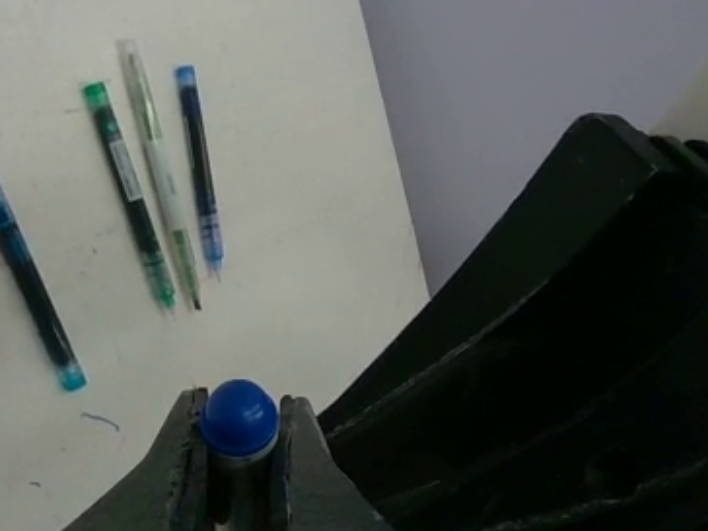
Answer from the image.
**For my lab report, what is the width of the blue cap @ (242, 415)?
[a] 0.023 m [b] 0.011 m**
[b] 0.011 m

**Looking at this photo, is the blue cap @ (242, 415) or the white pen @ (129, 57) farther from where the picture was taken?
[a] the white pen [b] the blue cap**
[a] the white pen

